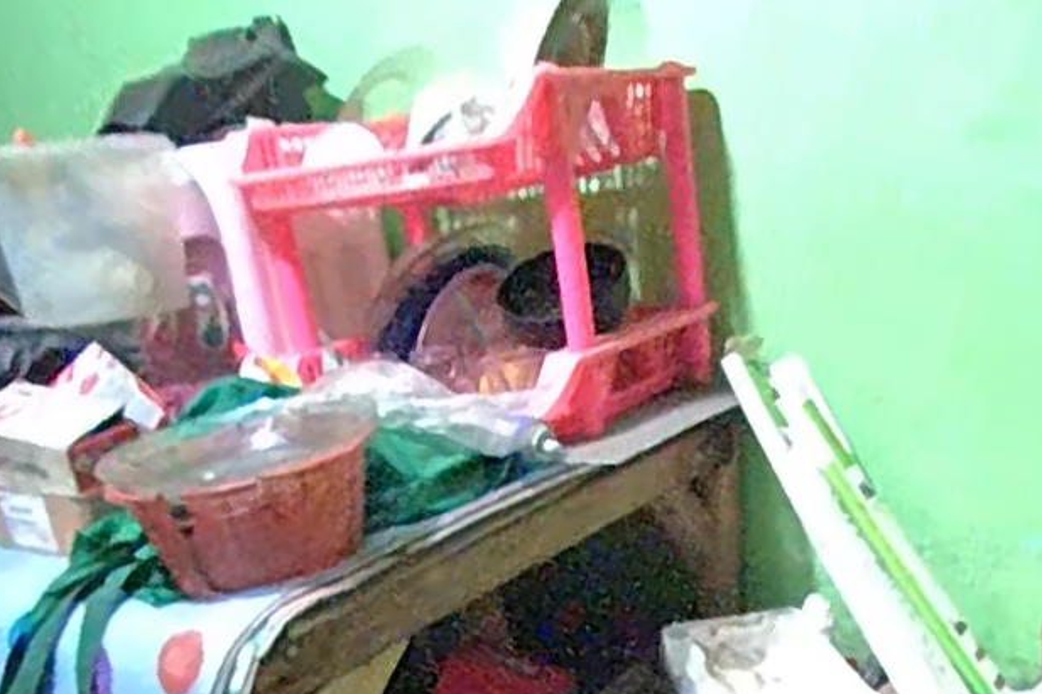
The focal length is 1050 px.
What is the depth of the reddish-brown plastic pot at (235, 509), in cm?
84.8
